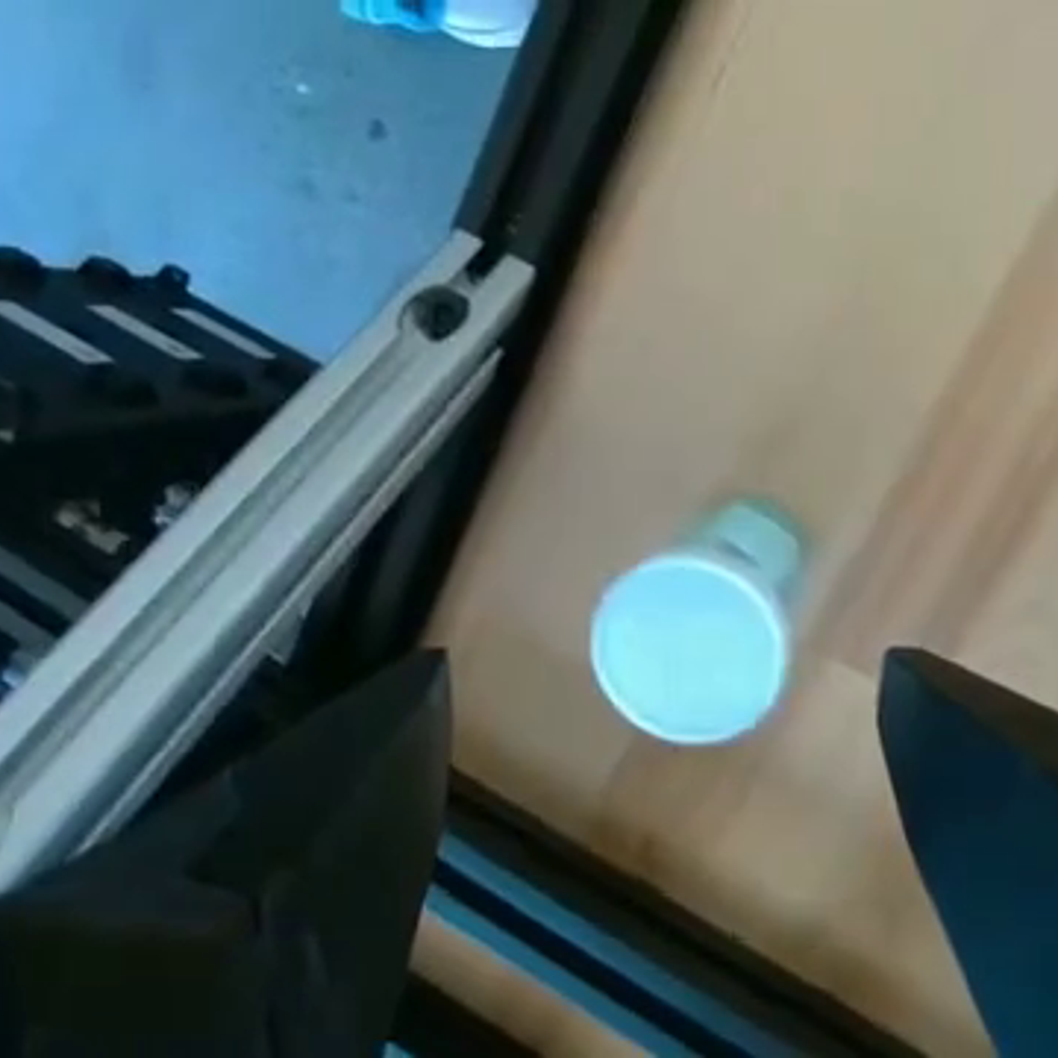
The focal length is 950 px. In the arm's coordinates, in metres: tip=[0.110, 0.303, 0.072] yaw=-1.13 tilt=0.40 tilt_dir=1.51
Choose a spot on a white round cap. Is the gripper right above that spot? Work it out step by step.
White round cap: pixel (692, 642)
Where the gripper would land: (722, 636)
Gap right in the picture ~ -0.005 m
Gap up in the picture ~ -0.002 m
Picture right, in the arm's axes = (cos(yaw), sin(yaw)) = (cos(-1.13), sin(-1.13)) = (0.427, -0.904)
Picture up, in the arm's axes = (-sin(yaw), cos(yaw)) = (0.904, 0.427)
Move = gap right * picture right + gap up * picture up = -0.005 * (0.427, -0.904) + (-0.002) * (0.904, 0.427) = (-0.004, 0.004) m
New position = tip + move = (0.110, 0.303) + (-0.004, 0.004) = (0.106, 0.307) m
Length of the move = sqrt((-0.004)**2 + 0.004**2) = 0.006 m
Lined up (within 0.02 m)? 0.006 < 0.02, so yes
